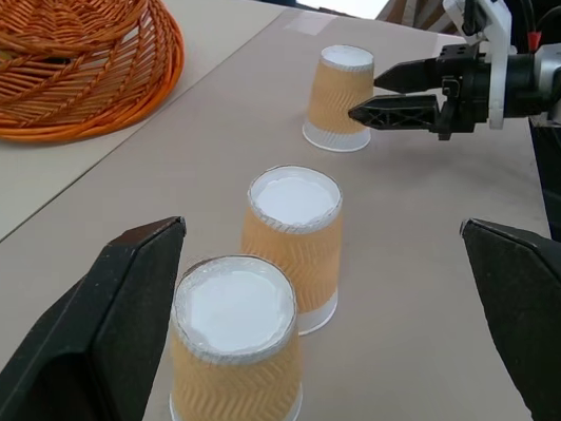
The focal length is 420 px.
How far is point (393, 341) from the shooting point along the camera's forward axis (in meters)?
0.250

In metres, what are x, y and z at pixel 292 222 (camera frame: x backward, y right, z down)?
(-0.210, 0.006, 0.006)

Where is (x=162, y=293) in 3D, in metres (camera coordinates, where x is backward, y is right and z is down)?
(-0.088, -0.025, 0.018)

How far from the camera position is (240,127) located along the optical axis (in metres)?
0.420

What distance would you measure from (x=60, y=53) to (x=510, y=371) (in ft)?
1.277

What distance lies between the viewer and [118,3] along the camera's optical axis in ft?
1.307

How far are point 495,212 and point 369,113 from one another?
13.4 centimetres

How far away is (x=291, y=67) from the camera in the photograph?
1.743 feet

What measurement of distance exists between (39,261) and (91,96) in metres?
0.165

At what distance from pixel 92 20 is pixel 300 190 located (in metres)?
0.287

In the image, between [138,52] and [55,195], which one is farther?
[138,52]

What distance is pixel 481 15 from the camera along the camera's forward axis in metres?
0.293

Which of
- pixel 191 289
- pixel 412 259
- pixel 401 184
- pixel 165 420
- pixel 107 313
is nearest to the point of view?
pixel 107 313

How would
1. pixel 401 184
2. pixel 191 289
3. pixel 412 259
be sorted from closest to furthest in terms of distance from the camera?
1. pixel 191 289
2. pixel 412 259
3. pixel 401 184

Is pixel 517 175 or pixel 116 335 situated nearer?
pixel 116 335

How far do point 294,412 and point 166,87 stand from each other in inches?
13.47

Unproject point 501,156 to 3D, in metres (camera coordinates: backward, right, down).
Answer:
(-0.405, 0.220, -0.054)

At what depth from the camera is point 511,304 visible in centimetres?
8.0

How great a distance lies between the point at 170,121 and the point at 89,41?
0.101 meters

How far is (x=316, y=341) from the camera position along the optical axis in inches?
9.77

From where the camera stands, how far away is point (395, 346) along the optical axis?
0.811ft

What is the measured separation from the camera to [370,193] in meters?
0.352

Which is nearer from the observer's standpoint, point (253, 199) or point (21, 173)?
point (253, 199)
